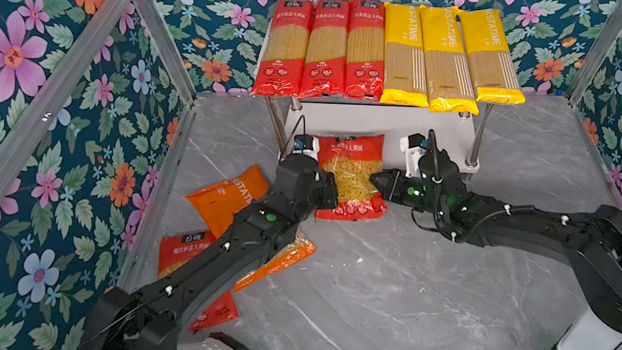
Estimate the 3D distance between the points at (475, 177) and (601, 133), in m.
0.41
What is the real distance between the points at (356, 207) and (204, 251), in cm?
36.4
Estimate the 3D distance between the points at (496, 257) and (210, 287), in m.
0.65
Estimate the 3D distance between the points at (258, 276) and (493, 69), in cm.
64.5
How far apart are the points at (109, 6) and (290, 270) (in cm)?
68.8
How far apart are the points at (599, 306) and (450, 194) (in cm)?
26.8
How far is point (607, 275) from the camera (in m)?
0.47
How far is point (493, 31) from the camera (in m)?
0.82
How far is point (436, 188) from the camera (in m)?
0.69
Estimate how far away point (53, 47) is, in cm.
75.0
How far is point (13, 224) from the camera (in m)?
0.67
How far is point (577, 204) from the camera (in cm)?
100.3
